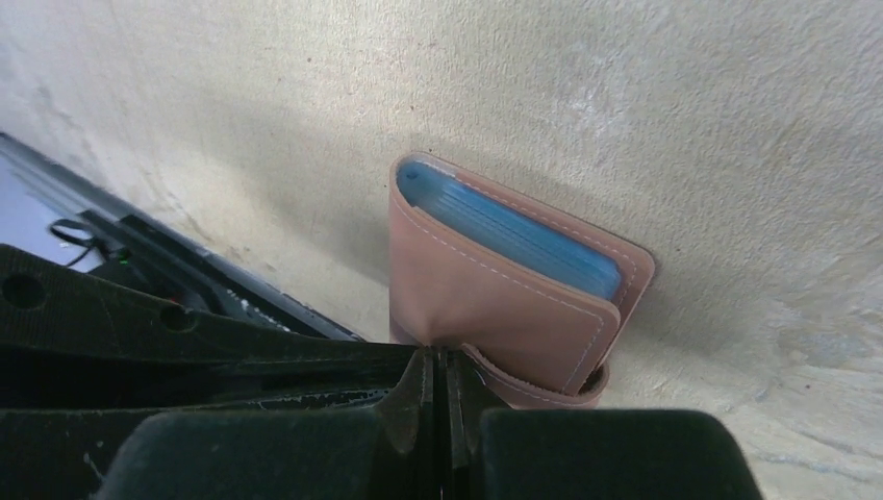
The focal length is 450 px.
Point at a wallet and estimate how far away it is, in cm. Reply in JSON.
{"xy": [520, 283], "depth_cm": 11.2}
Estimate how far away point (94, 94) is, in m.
0.254
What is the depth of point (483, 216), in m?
0.125
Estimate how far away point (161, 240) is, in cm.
34.2
